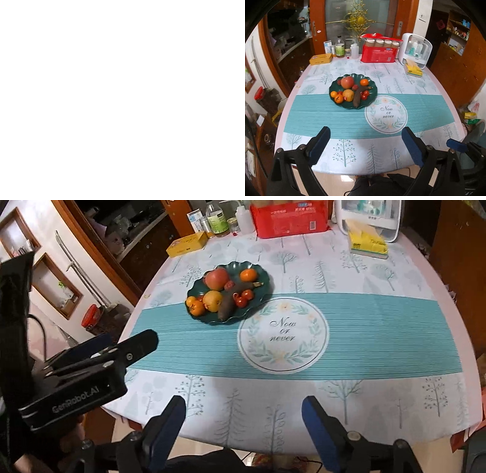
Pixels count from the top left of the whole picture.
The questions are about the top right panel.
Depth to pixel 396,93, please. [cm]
Measured from the camera, pixel 396,93 is 49.1 cm away.

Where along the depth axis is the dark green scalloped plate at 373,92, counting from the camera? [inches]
The camera sees the dark green scalloped plate at 373,92 at a depth of 18.2 in.

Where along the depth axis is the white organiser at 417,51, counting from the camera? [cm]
Along the camera's viewing axis, the white organiser at 417,51 is 62.8 cm out.

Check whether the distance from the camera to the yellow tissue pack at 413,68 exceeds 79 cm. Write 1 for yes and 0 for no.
0

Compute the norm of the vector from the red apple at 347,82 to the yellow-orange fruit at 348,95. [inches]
The vector from the red apple at 347,82 to the yellow-orange fruit at 348,95 has a length of 3.2 in.

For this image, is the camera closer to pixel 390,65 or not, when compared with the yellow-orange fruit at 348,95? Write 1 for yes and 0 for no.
0

